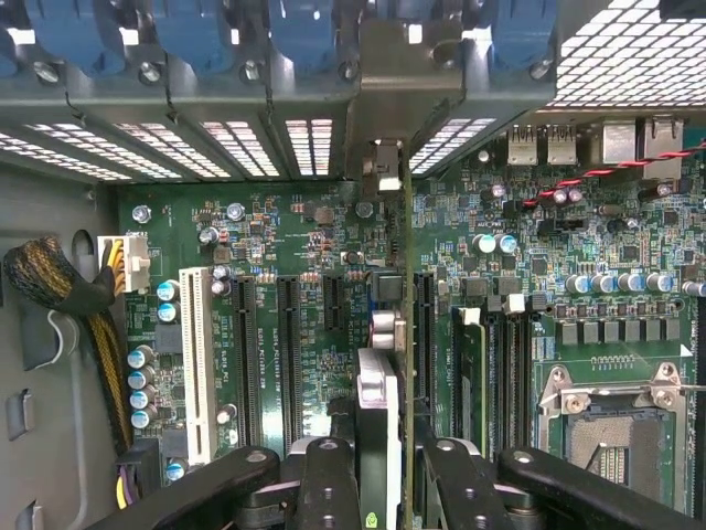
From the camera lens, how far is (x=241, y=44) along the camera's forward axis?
8.6cm

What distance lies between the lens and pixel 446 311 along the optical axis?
0.668 ft

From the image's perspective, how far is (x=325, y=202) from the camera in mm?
199

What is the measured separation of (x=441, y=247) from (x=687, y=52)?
0.362 feet

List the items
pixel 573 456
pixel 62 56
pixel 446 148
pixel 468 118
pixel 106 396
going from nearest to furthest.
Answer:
pixel 62 56
pixel 468 118
pixel 446 148
pixel 106 396
pixel 573 456

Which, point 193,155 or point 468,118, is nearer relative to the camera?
point 468,118

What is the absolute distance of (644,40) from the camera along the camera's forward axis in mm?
110

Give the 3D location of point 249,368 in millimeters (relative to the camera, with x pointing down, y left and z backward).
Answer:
(45, 47, -199)

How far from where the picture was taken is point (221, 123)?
10.3cm

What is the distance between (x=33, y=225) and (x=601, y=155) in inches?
8.58

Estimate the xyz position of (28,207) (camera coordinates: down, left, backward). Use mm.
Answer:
(-21, 109, -144)

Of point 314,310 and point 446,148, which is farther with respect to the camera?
point 314,310

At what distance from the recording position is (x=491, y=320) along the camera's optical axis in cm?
19.6

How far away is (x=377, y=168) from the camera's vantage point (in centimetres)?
12.6

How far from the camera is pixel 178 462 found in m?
0.197

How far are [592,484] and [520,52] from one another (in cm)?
8.8

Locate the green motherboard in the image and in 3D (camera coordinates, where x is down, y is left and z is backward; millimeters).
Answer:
[276,221], at (-22, 34, -198)

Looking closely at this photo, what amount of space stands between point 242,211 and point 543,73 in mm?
139
